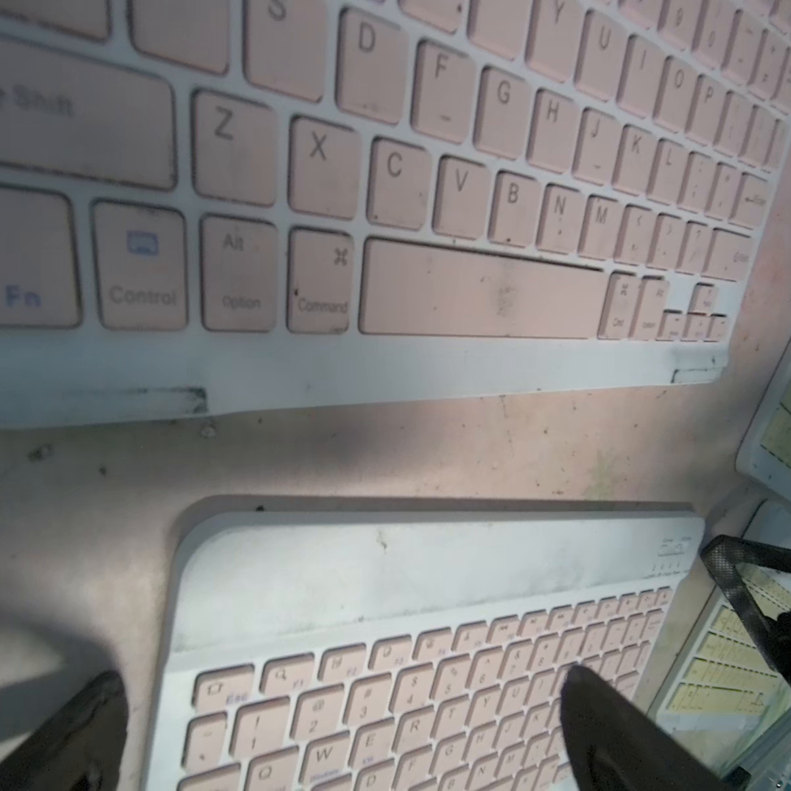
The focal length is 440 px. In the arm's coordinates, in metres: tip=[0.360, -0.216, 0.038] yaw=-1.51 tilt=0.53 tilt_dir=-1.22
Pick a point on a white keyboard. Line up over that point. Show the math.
White keyboard: at (215, 207)
Going straight down, the gripper lands at: (301, 606)
Error right in the image ≈ -0.015 m
Error up in the image ≈ 0.086 m
Image right, in the arm's axes = (cos(yaw), sin(yaw)) = (cos(-1.51), sin(-1.51)) = (0.061, -0.998)
Image up, in the arm's axes = (-sin(yaw), cos(yaw)) = (0.998, 0.061)
Move = error right × image right + error up × image up = -0.015 × (0.061, -0.998) + 0.086 × (0.998, 0.061) = (0.085, 0.020) m
Goal = tip + move = (0.360, -0.216) + (0.085, 0.020) = (0.445, -0.196) m
Length of the move = √(0.085² + 0.020²) = 0.087 m
Lined up already (within 0.02 m)? 0.087 ≥ 0.02, so no
